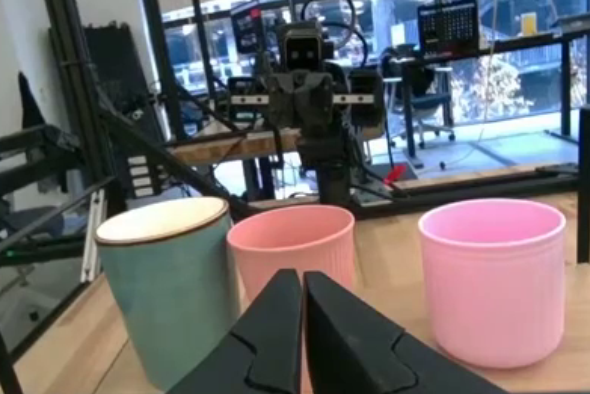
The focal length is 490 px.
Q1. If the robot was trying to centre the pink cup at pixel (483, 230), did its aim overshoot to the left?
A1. yes

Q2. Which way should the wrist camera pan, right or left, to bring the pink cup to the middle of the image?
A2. right

